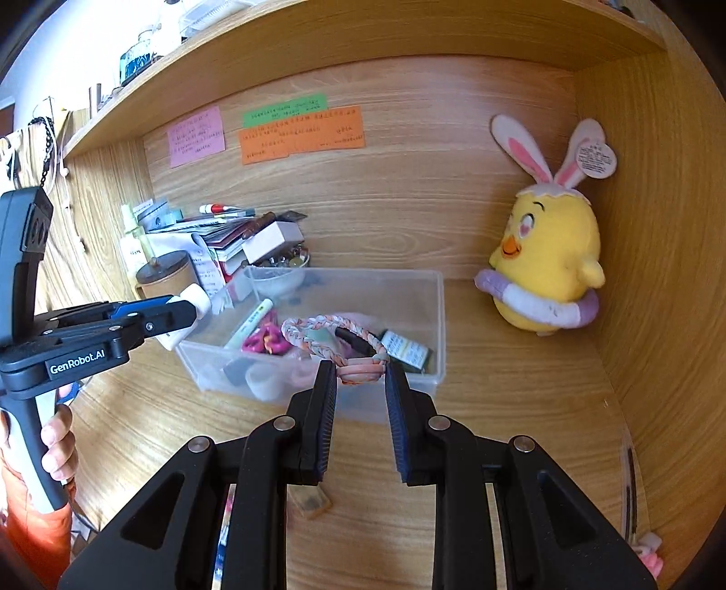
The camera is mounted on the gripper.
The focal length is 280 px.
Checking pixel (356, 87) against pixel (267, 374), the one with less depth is pixel (267, 374).
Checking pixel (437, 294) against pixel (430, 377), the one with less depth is pixel (430, 377).
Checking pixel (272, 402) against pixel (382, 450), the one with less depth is pixel (382, 450).
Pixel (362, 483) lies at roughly 18.8 cm from the camera.
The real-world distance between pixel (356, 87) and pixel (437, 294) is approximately 30.3 cm.
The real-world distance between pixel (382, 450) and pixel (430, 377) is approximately 8.3 cm.
